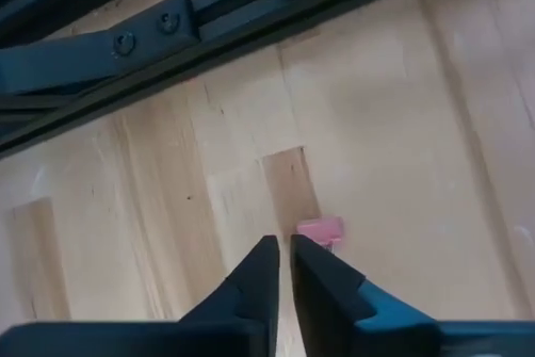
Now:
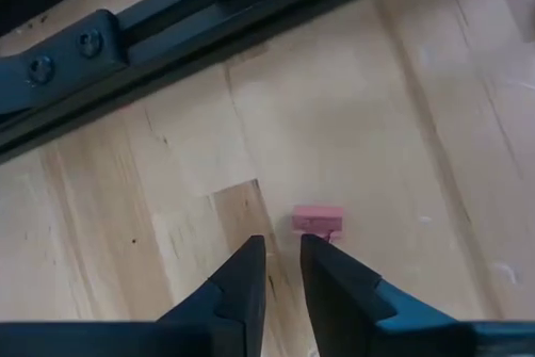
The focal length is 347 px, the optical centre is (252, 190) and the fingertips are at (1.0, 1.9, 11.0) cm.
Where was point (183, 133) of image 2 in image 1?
[238, 105]
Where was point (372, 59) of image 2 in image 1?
[411, 43]
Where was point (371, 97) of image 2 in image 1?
[409, 77]
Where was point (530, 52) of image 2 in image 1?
out of view
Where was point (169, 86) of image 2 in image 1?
[228, 63]
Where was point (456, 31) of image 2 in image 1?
[489, 18]
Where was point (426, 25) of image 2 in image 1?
[462, 11]
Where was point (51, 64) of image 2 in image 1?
[133, 39]
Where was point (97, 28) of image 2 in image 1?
[176, 8]
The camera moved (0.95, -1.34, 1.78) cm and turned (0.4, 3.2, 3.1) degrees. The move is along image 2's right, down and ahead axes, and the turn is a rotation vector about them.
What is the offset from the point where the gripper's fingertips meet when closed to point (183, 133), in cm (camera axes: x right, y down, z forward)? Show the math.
In image 1: (238, 105)
Lens distortion: small
Without the rotation = (238, 105) rotated by (-0.4, -3.2, -3.1) degrees = (214, 109)
Disparity in x = 214 - 183 = 31 px
Pixels from centre = 214 - 252 = -38 px
Depth = (focal length * move right - pixels from centre * move ahead) / disparity = (347 * 0.95 - (-38) * 1.78) / 31 = (329.65 - (-67.64)) / 31 = 397.29 / 31 = 12.8 cm
Right of the camera = (x - centre x) * depth / focal length = (183 - 252) * 12.8 / 347 = -2.5 cm
Down from the camera = (y - centre y) * depth / focal length = (133 - 190) * 12.8 / 347 = -2.1 cm
Offset = (right, down, depth) - fingertips = (-2.5, -2.1, 12.8) - (1.0, 1.9, 11.0) = (-3.5, -4.0, 1.8) cm
Would closing now pinch that exact spot? no
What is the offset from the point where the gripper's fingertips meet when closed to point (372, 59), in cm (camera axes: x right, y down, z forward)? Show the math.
In image 1: (411, 43)
Lens distortion: small
Without the rotation = (411, 43) rotated by (-0.4, -3.2, -3.1) degrees = (380, 42)
Disparity in y = 42 - 59 = -17 px
Pixels from centre = 42 - 190 = -148 px
Depth = (focal length * move down - pixels from centre * move ahead) / disparity = (347 * (-1.34) - (-148) * 1.78) / (-17) = (-464.98 - (-263.44)) / (-17) = -201.54 / (-17) = 11.9 cm
Right of the camera = (x - centre x) * depth / focal length = (372 - 252) * 11.9 / 347 = 4.1 cm
Down from the camera = (y - centre y) * depth / focal length = (59 - 190) * 11.9 / 347 = -4.5 cm
Offset = (right, down, depth) - fingertips = (4.1, -4.5, 11.9) - (1.0, 1.9, 11.0) = (3.1, -6.4, 0.9) cm
Would closing now pinch that exact spot? no
